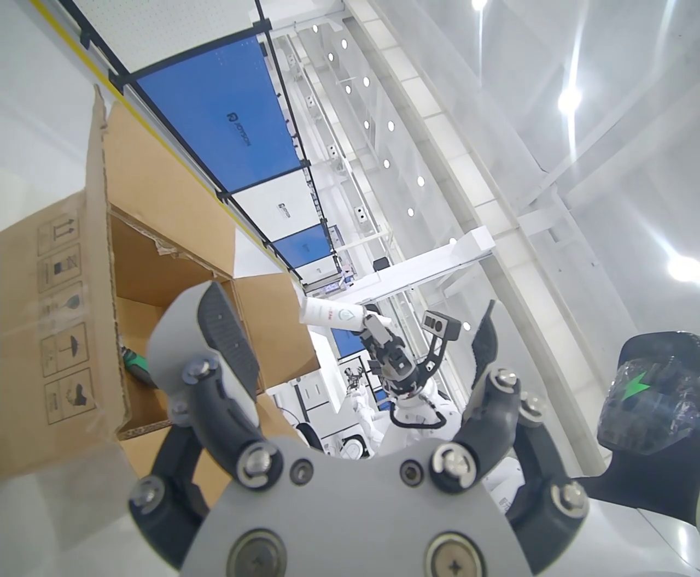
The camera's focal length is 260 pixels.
Operator: How far does the surface at <504, 116> sit from the surface at <129, 40>?
Robot: 4.72 metres
Operator: what's the real distance the surface at <204, 243> to the surface at <213, 65>
Robot: 2.24 metres
Operator: Estimate the camera's range to the surface at <213, 65>.
Robot: 1.81 metres
Operator: What distance is the surface at <504, 116> from the camera at?
Robot: 4.02 metres
Operator: So how far is the surface at <107, 36> from the surface at <273, 133>?
Robot: 1.29 metres
Operator: depth check: the surface at <107, 36> beyond the surface at <343, 556>?
Robot: yep
Operator: What depth does the camera see the surface at <204, 243> at?
Robot: 0.43 metres
Operator: I'm trying to figure out how much farther back the surface at <273, 133> is than the surface at <129, 40>. Any idea?
Robot: 0.96 metres
